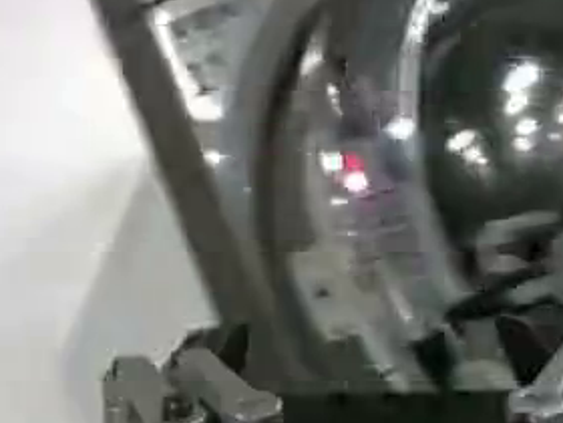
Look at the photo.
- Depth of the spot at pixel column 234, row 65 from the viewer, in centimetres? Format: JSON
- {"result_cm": 61.8}
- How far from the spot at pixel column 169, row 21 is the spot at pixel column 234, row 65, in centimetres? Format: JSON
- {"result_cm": 7.3}
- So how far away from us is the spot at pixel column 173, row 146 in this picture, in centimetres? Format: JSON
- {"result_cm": 62.2}
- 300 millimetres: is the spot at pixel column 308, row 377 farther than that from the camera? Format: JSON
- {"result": true}
